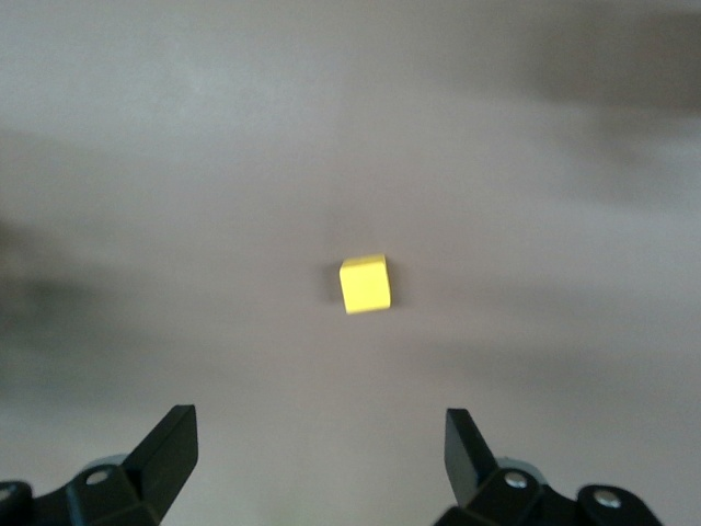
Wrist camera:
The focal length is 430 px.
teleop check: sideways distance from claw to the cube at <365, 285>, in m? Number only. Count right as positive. 0.026
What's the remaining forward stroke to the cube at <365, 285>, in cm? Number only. 29.3
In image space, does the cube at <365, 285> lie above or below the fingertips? above
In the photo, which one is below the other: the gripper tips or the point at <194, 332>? the gripper tips
